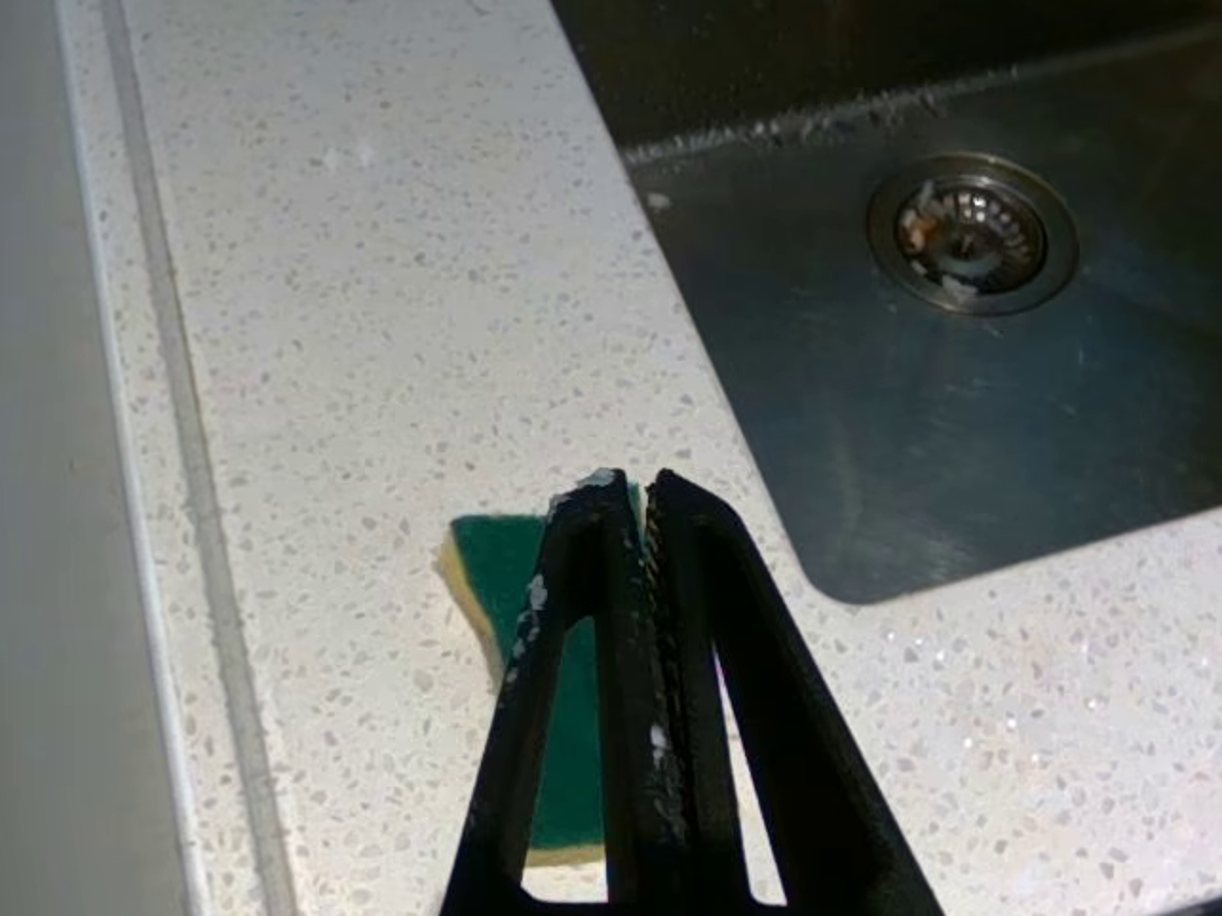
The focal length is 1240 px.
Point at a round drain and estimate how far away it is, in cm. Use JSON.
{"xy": [975, 248], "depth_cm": 67.5}
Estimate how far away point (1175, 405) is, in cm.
62.7
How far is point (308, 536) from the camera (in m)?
0.351
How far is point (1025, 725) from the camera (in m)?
0.319
